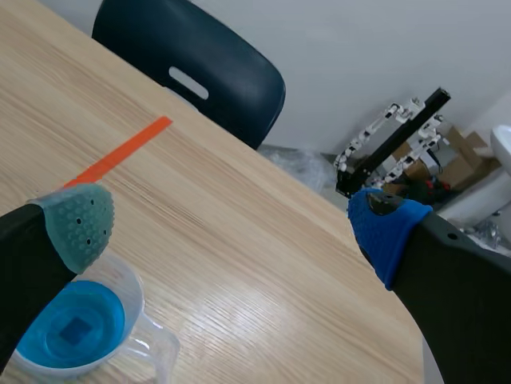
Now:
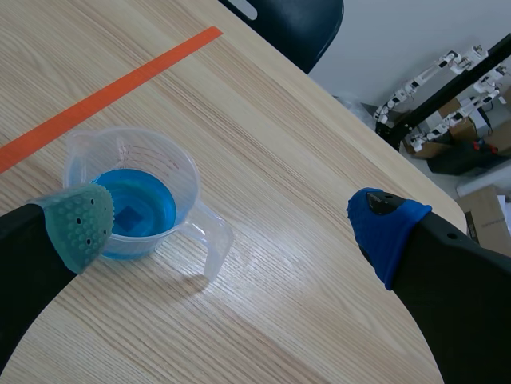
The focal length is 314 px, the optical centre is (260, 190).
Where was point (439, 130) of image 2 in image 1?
[395, 172]
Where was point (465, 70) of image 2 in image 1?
[408, 119]
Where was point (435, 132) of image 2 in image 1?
[391, 175]
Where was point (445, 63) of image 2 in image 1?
[390, 114]
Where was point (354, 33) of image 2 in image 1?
[305, 93]
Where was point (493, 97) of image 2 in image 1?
[436, 141]
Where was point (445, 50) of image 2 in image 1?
[388, 101]
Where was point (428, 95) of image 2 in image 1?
[380, 142]
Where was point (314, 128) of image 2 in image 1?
[265, 203]
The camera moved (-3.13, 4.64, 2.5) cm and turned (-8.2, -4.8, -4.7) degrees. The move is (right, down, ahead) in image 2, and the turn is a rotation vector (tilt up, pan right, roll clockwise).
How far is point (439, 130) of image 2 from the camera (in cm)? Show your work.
In image 1: (395, 172)
Lens distortion: small
Without the rotation = (395, 172) rotated by (8.2, 4.8, 4.7) degrees = (433, 138)
Shift in y = 138 - 130 = 8 px, too small to triangulate
Depth: about 173.1 cm
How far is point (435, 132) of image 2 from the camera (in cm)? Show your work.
In image 1: (391, 175)
Lens distortion: small
Without the rotation = (391, 175) rotated by (8.2, 4.8, 4.7) degrees = (428, 140)
Shift in y = 140 - 132 = 8 px, too small to triangulate
Depth: about 175.5 cm
